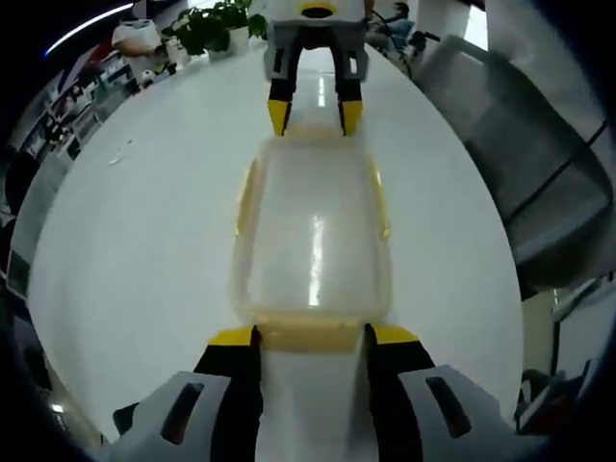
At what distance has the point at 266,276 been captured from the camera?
0.463 ft

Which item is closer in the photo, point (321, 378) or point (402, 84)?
point (321, 378)

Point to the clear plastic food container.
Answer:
(313, 245)

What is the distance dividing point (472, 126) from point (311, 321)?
383 millimetres

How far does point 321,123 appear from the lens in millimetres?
226

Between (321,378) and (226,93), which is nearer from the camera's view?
(321,378)

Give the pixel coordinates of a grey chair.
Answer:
[520,164]

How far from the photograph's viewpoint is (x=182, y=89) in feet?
1.177

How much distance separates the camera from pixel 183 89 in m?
0.357

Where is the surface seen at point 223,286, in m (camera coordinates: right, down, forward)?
(-0.067, 0.041, 0.138)

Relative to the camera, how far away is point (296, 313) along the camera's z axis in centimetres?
12.9

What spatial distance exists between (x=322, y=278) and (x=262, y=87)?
347 mm

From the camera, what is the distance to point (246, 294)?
0.136 meters

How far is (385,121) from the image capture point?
0.232m

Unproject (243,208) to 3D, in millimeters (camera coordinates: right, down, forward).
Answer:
(-59, -20, 167)

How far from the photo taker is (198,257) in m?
0.149

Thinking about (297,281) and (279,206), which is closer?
(297,281)

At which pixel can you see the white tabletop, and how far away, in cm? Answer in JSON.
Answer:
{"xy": [144, 250], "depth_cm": 15.2}

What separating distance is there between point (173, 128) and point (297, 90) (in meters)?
0.220

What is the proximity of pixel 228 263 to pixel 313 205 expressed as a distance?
0.270 ft
